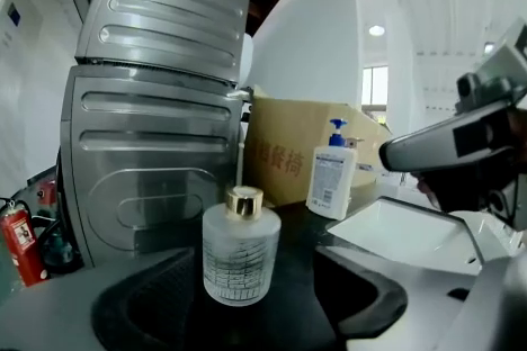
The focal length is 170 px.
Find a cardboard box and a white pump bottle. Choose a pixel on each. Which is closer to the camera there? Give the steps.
Cardboard box: pixel (285, 162), depth ≈ 64.0 cm
White pump bottle: pixel (332, 179), depth ≈ 31.0 cm
Depths: 31.0 < 64.0
Closer: white pump bottle
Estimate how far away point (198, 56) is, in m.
0.417
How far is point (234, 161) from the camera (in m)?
0.568
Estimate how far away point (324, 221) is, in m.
0.324
